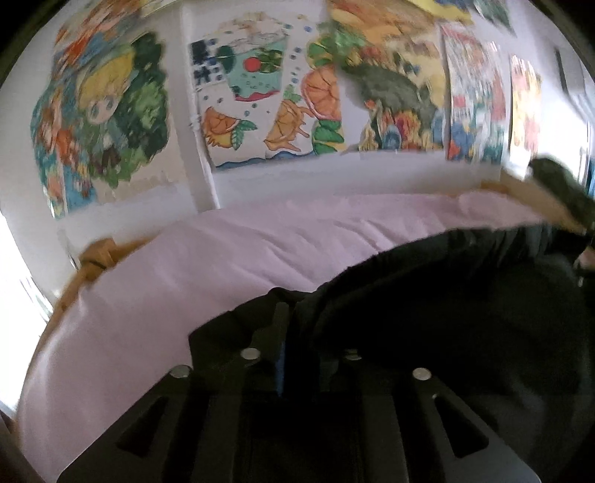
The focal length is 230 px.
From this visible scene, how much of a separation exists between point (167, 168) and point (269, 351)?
43.7 centimetres

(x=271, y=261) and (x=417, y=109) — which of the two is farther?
(x=417, y=109)

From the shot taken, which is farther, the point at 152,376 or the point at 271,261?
the point at 271,261

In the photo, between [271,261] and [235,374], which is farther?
[271,261]

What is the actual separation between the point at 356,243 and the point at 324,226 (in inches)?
2.25

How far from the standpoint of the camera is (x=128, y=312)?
8.22 inches

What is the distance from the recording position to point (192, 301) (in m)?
0.232

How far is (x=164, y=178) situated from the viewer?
38.7 centimetres

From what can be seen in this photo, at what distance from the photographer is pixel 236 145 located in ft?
1.221

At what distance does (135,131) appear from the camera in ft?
1.035

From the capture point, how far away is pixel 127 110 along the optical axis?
0.285 metres

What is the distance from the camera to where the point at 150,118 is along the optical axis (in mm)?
309

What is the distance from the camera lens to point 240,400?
0.053 meters

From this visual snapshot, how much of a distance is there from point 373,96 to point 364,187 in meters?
0.201

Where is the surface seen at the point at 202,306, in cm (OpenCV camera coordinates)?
(-10.6, 6.2, 22.9)

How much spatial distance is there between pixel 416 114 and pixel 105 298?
648mm

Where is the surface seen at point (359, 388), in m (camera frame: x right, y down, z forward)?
(0.018, 0.041, 0.057)

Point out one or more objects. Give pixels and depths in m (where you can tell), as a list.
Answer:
- pale pink sheet (223,253): 0.288 m
- large black garment (446,316)
